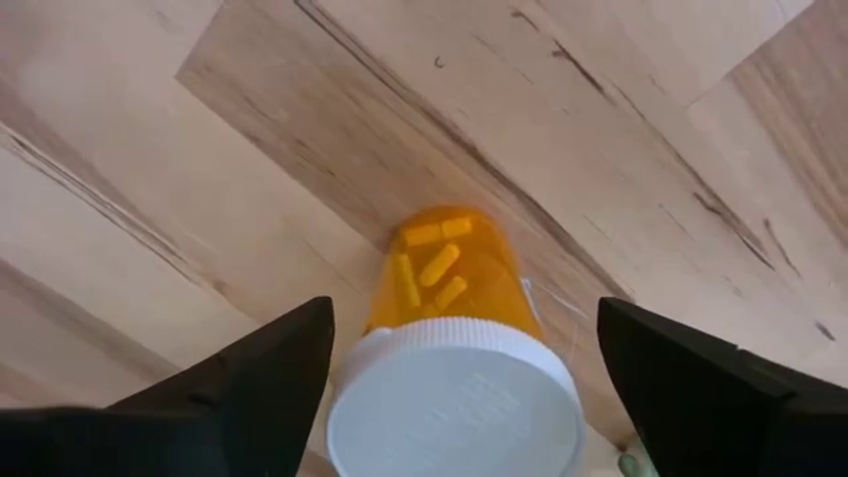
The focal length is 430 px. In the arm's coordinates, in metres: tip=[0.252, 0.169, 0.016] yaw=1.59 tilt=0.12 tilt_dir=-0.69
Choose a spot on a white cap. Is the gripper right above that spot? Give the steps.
White cap: pixel (457, 403)
Where the gripper would land: (473, 311)
Offset right in the image ≈ -0.003 m
Offset up in the image ≈ 0.010 m, after correcting for the viewing angle (in raw pixels, the point is below the landing spot)
Image right, in the arm's axes = (cos(yaw), sin(yaw)) = (cos(1.59), sin(1.59)) = (-0.019, 1.000)
Image up, in the arm's axes = (-sin(yaw), cos(yaw)) = (-1.000, -0.019)
Move = offset right × image right + offset up × image up = -0.003 × (-0.019, 1.000) + 0.010 × (-1.000, -0.019) = (-0.010, -0.003) m
Goal = tip + move = (0.252, 0.169) + (-0.010, -0.003) = (0.242, 0.166) m
Distance to move = √((-0.010)² + (-0.003)²) = 0.010 m
Lined up (within 0.02 m)? 0.010 < 0.02, so yes
